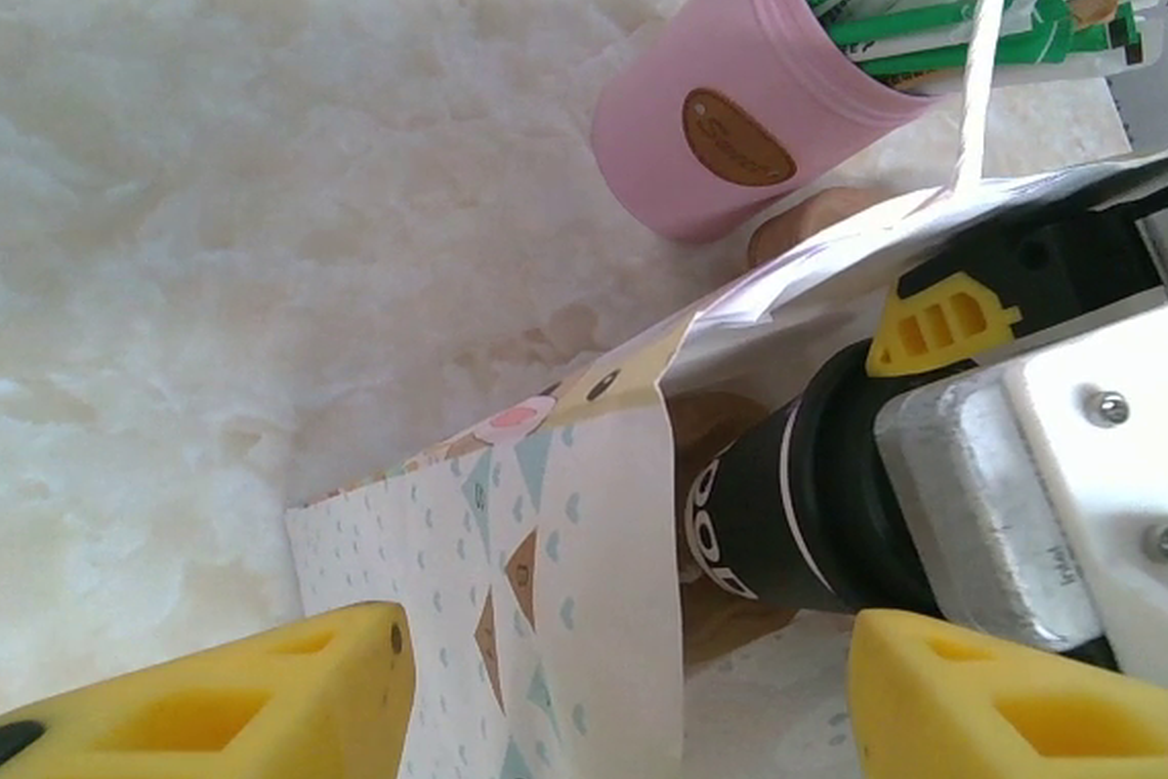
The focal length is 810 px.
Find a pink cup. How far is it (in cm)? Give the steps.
Pixel: (751, 121)
Opposite edges: (678, 14), (801, 186)
Apparent size = √((801 − 678)² + (186 − 14)²) = 211 px
Real size ≈ 9.4 cm
Distance from the camera = focal length × real size ÷ apparent size = 810 × 9.4 ÷ 211 = 36.1 cm
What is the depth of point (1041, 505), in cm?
11.2
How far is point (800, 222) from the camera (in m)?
0.37
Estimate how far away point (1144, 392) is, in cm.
11.5
